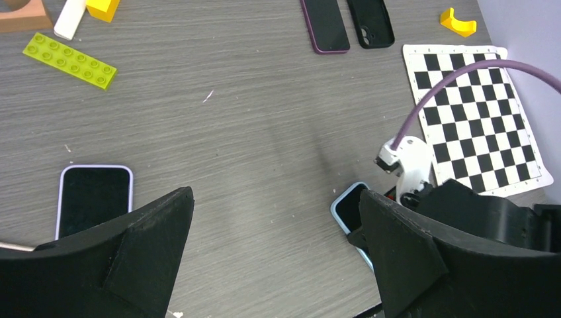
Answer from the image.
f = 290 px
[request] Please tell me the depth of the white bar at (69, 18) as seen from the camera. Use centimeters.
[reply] 36.1 cm
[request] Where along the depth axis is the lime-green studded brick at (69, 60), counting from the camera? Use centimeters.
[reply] 35.4 cm
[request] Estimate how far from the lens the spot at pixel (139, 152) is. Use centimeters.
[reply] 37.1 cm
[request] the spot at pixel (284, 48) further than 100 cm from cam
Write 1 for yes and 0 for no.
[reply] 0
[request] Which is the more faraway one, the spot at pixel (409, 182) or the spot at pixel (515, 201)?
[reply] the spot at pixel (515, 201)
